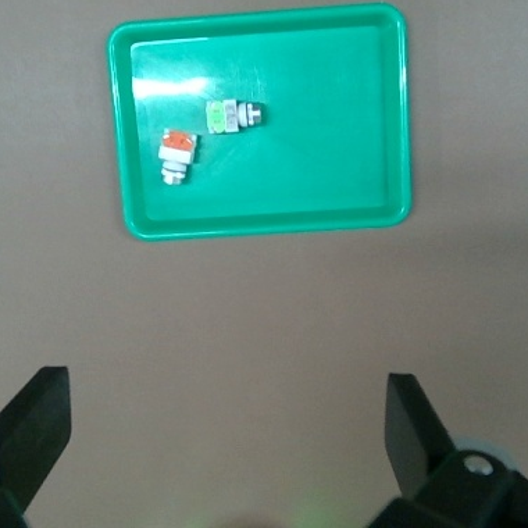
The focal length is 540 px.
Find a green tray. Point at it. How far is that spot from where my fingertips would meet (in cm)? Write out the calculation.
Where the fingertips would meet: pixel (229, 404), depth ≈ 16.4 cm
Green tray: pixel (324, 166), depth ≈ 64.7 cm
Forward = object depth − fingertip depth = 64.7 − 16.4 = 48.3 cm
Right of the fingertips ≈ 8.4 cm
Down from the fingertips ≈ -10.4 cm
Distance = √(forward² + right² + down²) = √(48.3² + 8.4² + (-10.4)²) = 50.1 cm
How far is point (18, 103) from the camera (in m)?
0.642
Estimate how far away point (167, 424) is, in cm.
69.8
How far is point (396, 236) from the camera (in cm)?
65.8
